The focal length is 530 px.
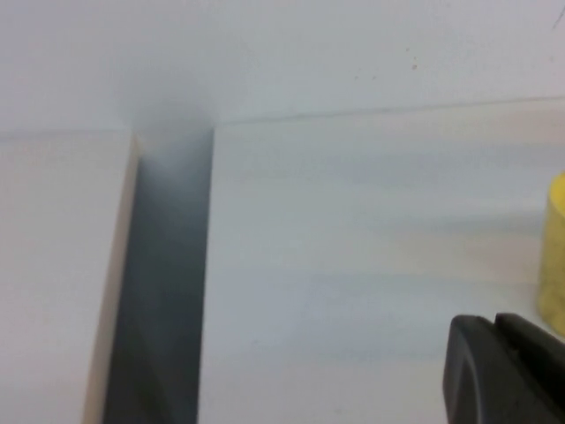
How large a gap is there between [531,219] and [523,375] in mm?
374

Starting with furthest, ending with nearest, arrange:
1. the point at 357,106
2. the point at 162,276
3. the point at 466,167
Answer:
the point at 162,276
the point at 357,106
the point at 466,167

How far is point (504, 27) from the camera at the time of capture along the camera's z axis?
0.576 meters

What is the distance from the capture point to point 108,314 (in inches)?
16.69

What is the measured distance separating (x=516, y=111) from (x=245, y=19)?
0.306 meters

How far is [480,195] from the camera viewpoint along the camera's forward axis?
454mm

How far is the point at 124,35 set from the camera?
591 millimetres

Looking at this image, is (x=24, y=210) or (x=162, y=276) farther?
(x=162, y=276)

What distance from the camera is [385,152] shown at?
1.733ft

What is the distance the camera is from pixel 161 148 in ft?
2.205

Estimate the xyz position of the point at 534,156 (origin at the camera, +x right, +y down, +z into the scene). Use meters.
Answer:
(0.235, -0.057, 0.495)

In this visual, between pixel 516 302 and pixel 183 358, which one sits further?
pixel 183 358

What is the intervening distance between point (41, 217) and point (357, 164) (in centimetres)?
30.8

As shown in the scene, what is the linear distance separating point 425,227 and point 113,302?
0.856 ft

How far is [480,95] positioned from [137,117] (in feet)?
1.327

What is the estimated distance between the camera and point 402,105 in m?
0.624

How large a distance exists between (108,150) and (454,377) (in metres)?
0.568

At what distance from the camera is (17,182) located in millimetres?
571

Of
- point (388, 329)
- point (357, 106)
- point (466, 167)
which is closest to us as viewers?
point (388, 329)

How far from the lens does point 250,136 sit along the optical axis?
0.585 metres

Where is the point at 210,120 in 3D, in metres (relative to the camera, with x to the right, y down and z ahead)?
(-0.083, -0.119, 0.646)

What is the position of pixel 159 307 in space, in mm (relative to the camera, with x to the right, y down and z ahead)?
(-185, 139, 828)

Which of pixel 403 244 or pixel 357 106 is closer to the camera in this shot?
pixel 403 244
